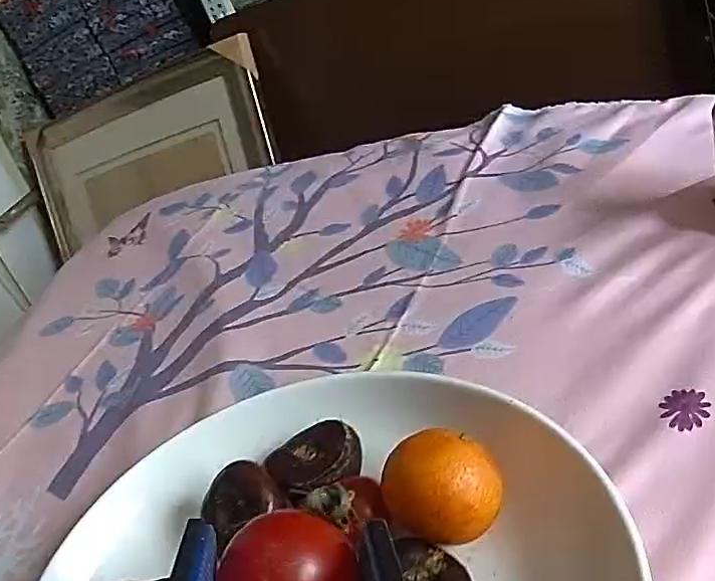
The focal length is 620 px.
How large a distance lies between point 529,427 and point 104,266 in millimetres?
513

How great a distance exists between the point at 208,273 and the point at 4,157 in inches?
48.36

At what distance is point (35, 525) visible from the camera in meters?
0.323

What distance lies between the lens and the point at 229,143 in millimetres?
1242

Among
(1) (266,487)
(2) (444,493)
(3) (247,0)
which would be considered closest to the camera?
(2) (444,493)

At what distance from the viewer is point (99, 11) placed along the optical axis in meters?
1.301

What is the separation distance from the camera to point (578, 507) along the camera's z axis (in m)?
0.205

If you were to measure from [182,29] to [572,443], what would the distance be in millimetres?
1339

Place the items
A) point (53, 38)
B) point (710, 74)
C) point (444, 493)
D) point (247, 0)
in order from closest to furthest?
point (444, 493), point (710, 74), point (247, 0), point (53, 38)

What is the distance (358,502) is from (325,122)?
42.27 inches

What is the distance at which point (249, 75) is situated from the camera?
1.175m

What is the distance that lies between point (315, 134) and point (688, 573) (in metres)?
1.143

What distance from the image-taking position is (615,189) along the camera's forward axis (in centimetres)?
42.4

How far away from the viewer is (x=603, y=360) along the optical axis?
0.300 metres

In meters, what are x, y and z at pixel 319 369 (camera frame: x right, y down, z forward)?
(-0.022, 0.047, 0.368)

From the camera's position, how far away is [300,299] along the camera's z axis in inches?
17.33

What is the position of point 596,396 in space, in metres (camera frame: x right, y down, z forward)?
(0.116, 0.048, 0.282)

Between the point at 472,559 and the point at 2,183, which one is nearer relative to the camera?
the point at 472,559

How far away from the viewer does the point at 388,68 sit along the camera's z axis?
3.726 feet

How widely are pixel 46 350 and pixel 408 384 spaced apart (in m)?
0.377

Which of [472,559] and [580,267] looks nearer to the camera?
[472,559]

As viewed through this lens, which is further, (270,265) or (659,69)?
(659,69)

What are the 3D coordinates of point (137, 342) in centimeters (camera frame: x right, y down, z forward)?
(-17.2, 3.8, 46.4)
